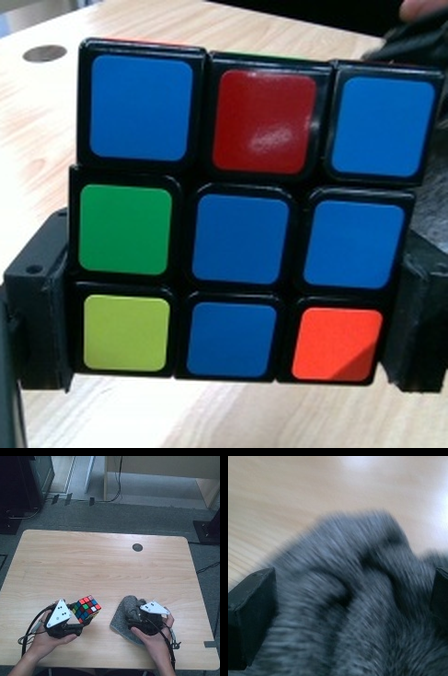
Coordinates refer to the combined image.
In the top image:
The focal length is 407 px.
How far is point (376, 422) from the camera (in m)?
0.167
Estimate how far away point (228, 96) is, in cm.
7.0
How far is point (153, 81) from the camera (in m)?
0.070
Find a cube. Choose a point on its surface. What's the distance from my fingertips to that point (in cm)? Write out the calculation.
Where the fingertips would meet: pixel (209, 231), depth ≈ 11.2 cm
Cube: pixel (249, 219), depth ≈ 7.6 cm
Ahead = object depth - fingertip depth = 7.6 - 11.2 = -3.6 cm
Right of the fingertips ≈ 0.4 cm
Down from the fingertips ≈ -0.3 cm
Total distance = √(ahead² + right² + down²) = √((-3.6)² + 0.4² + (-0.3)²) = 3.6 cm
